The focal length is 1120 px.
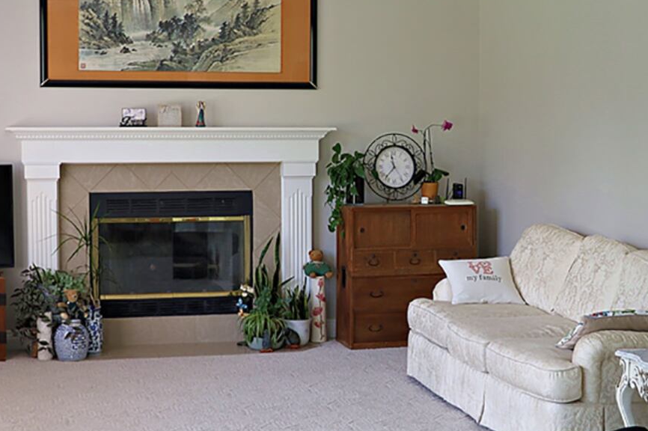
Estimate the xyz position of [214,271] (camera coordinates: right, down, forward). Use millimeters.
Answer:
(-791, 408, 8143)

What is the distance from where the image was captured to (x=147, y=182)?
7.95 meters

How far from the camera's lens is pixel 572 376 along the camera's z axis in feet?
16.4

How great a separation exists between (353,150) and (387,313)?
1.26 meters

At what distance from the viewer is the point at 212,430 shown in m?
5.74

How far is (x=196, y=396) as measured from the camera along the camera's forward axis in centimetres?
645

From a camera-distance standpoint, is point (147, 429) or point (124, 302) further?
point (124, 302)

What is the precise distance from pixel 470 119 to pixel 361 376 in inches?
96.1

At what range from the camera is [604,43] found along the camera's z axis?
6.58 metres

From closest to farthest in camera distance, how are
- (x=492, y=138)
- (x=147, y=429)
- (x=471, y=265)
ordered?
1. (x=147, y=429)
2. (x=471, y=265)
3. (x=492, y=138)

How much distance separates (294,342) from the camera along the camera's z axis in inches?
310

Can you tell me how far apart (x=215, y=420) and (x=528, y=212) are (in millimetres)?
2862

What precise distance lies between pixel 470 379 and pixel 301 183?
2644 millimetres

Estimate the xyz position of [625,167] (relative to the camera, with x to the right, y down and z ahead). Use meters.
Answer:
(1.72, -0.27, 6.36)

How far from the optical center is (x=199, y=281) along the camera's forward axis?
8.11 meters

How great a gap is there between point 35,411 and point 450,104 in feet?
12.7

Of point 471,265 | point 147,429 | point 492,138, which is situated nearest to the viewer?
point 147,429

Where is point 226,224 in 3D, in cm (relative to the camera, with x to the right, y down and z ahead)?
(-70, 6, 814)

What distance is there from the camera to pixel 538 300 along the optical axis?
265 inches

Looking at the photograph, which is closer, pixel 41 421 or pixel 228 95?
pixel 41 421

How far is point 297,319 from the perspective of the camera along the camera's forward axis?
793 cm

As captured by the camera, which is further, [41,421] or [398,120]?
[398,120]

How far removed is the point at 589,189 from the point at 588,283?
0.82 meters
